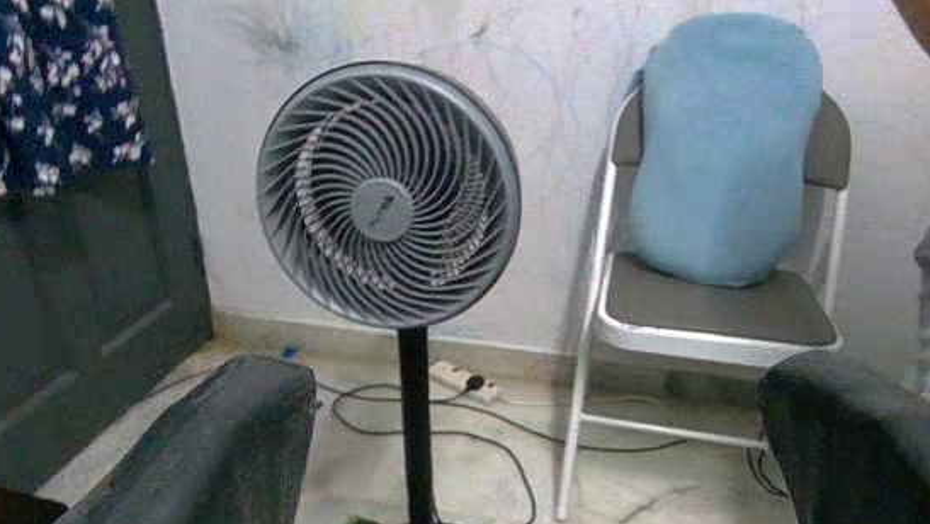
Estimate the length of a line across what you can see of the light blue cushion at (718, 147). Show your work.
True span ≈ 26.6 cm
Edge pixels: (645, 139), (804, 157)
Span in pixels = √((804 − 645)² + (157 − 139)²) = 160 px
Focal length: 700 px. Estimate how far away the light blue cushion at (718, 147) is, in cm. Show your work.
Distance from the camera = focal length × true span ÷ span in pixels = 700 × 26.6 ÷ 160 = 116.4 cm
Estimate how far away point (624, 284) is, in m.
1.19
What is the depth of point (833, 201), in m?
1.21
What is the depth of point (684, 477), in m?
1.38
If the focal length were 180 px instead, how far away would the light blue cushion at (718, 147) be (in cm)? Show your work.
Distance from the camera = focal length × true span ÷ span in pixels = 180 × 26.6 ÷ 160 = 29.9 cm
